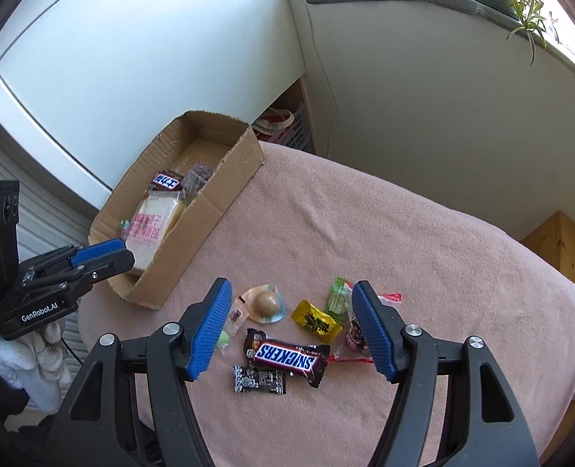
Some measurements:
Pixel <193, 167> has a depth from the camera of 11.1in.
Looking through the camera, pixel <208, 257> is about 10.5in away.
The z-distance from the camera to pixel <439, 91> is 15.5in.
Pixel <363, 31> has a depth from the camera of 14.6in.
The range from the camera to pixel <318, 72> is 22.6in.
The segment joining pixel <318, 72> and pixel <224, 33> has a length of 13.3in.
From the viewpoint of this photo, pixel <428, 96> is 16.8in away.
